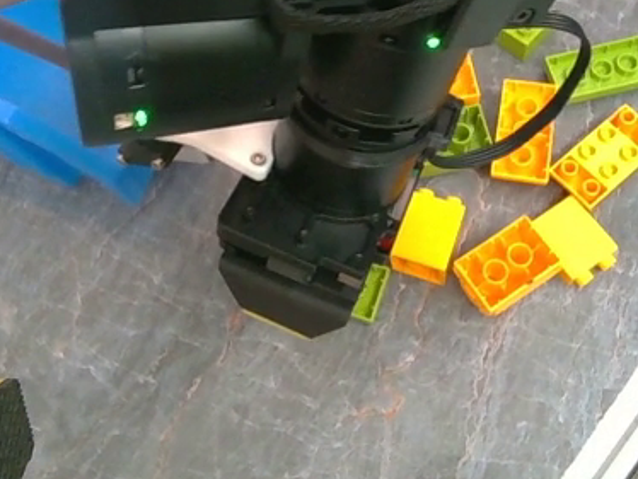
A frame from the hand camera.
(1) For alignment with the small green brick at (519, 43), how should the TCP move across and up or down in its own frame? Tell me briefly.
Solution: Go 10.5 cm to the right and 4.4 cm down.
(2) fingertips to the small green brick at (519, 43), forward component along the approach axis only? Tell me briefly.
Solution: Around 34.6 cm to go.
